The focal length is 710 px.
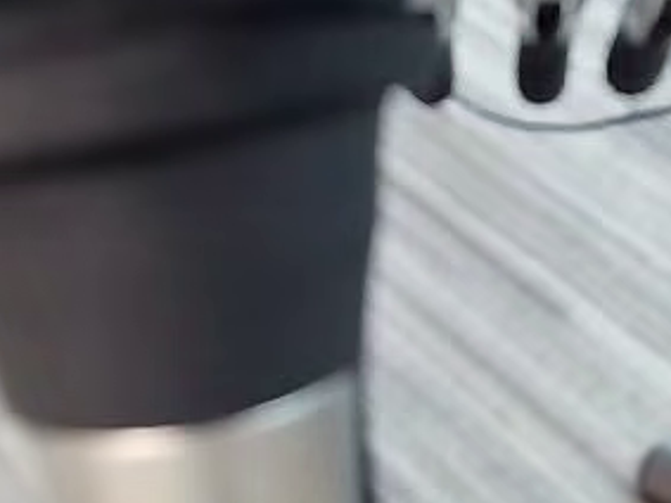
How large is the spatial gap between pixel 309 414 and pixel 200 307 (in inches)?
0.51

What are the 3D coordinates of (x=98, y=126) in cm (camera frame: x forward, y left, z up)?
(4.2, 1.3, 0.7)

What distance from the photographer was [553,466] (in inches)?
22.01

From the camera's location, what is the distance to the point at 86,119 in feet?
0.137

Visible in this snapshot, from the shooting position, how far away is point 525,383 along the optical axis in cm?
58.8

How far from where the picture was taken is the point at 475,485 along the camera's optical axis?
1.916 ft

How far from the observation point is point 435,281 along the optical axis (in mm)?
652

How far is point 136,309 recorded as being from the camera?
4.6 cm

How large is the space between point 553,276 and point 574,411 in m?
0.116

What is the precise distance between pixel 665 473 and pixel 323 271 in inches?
21.21

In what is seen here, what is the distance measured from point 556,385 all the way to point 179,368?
0.571m

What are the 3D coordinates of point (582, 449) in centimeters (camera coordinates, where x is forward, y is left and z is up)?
(55.2, -19.7, -15.9)

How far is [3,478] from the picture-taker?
0.820 m

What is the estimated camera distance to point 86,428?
54 mm

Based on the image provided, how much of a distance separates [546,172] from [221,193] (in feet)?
2.043

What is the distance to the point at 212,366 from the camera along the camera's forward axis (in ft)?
0.160

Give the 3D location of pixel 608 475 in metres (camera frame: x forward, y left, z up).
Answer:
(0.539, -0.214, -0.176)
